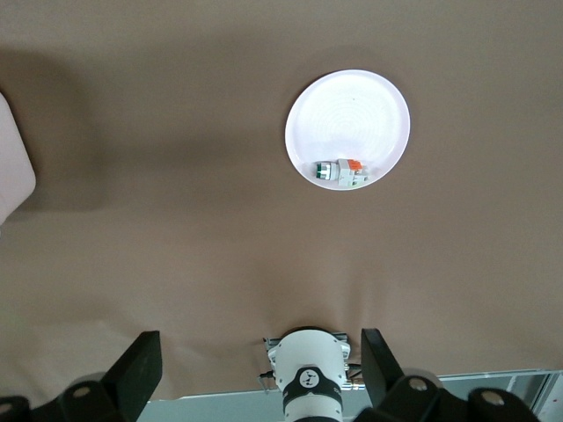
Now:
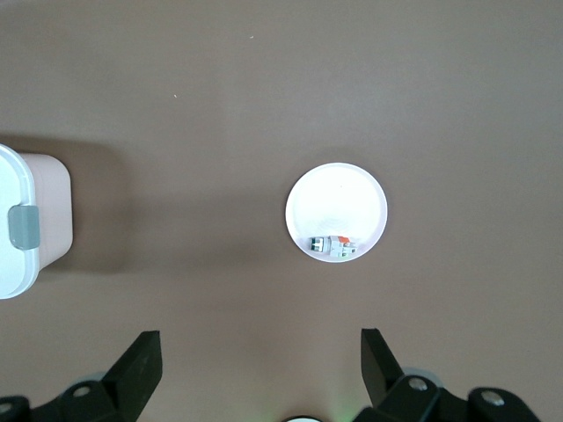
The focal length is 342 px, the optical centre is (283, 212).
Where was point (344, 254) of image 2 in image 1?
[355, 183]
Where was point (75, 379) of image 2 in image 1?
[79, 308]
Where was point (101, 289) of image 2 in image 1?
[83, 227]
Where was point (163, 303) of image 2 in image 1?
[154, 238]
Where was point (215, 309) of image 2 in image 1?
[211, 240]
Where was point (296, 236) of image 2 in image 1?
[298, 162]
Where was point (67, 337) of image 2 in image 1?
[60, 272]
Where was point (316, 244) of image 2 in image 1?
[322, 172]
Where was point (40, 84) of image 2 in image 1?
out of view
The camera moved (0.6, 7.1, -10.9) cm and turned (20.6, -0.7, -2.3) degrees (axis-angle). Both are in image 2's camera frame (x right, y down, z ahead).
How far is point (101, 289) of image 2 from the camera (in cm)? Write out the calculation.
Same point in image 1: (83, 227)
Lens distortion: small
Without the rotation = (83, 227) rotated by (-20.6, 0.7, 2.3) degrees = (70, 348)
Disparity in y = 348 - 289 = 59 px
Pixels from centre = 348 - 212 = 136 px
Depth = (focal length · move down - pixels from centre · move ahead) / disparity = (342 · 7.1 - 136 · (-10.9)) / 59 = (2428.2 - (-1482.4)) / 59 = 3910.6 / 59 = 66.3 cm
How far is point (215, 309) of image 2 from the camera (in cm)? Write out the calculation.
Same point in image 1: (211, 240)
Lens distortion: small
Without the rotation = (211, 240) rotated by (-20.6, 0.7, 2.3) degrees = (205, 370)
Disparity in y = 370 - 309 = 61 px
Pixels from centre = 370 - 212 = 158 px
Depth = (focal length · move down - pixels from centre · move ahead) / disparity = (342 · 7.1 - 158 · (-10.9)) / 61 = (2428.2 - (-1722.2)) / 61 = 4150.4 / 61 = 68.0 cm
